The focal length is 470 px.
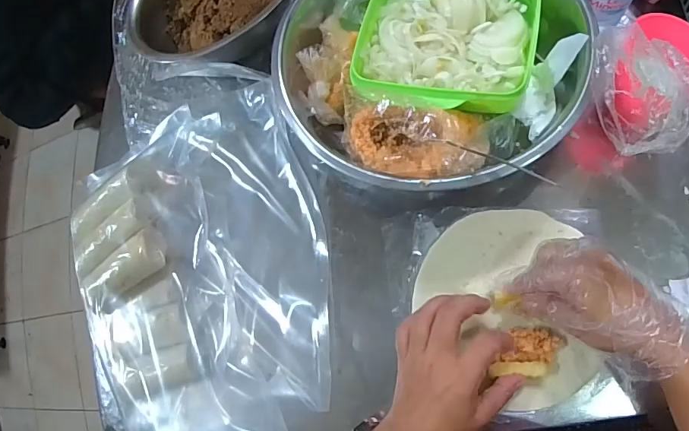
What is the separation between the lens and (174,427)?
1.283 feet

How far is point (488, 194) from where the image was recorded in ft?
1.257

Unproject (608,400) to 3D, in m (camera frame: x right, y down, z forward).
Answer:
(0.215, 0.154, 0.320)

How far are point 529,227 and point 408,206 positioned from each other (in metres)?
0.105

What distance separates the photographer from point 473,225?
383 mm

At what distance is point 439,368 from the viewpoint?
0.311 metres

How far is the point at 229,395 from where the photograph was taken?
0.384 meters

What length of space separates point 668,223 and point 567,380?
171 millimetres

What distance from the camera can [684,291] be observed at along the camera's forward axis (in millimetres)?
319

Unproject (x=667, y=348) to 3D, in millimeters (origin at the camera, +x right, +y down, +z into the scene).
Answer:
(214, 87, 249)

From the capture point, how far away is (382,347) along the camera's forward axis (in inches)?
15.05

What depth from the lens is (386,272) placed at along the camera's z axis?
39.6 cm

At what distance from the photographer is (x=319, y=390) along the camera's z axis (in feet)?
1.229

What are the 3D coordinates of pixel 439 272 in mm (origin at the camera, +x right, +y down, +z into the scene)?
(79, 48, 383)
